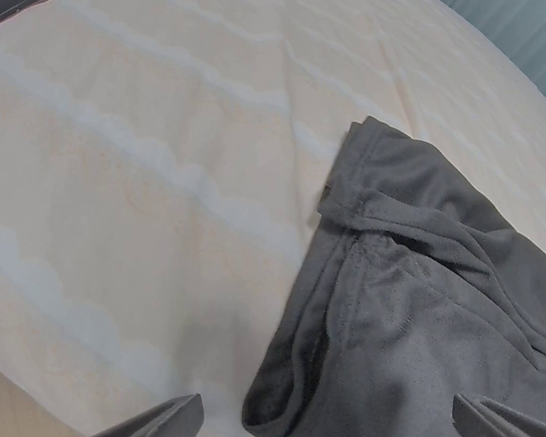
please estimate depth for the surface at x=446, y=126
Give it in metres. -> 0.238 metres
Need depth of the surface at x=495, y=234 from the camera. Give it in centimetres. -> 15.8 centimetres
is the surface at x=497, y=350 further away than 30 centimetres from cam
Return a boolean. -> False
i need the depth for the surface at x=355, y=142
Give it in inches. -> 6.4 inches
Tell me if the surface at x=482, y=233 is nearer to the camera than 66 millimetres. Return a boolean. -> False
